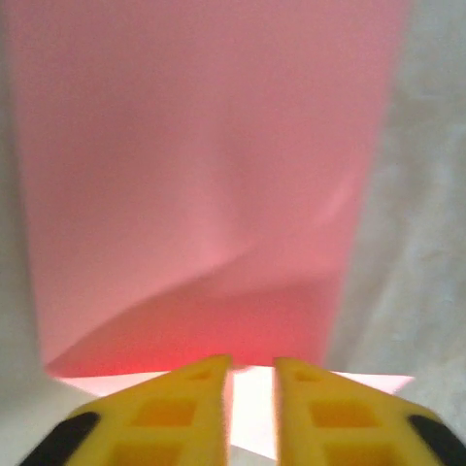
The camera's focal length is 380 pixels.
Measured only along the gripper's pointing direction, how far away from the fingertips is the pink paper at (196, 135)? (Unit: meters)
=> 0.026m.
Along the gripper frame's vertical axis, how far is the pink paper at (196, 135) from where the gripper points? (Unit: meters)
=> Up 0.053m.
Does the pink paper at (196, 135) lie left or right of the jaws?
=> Left.
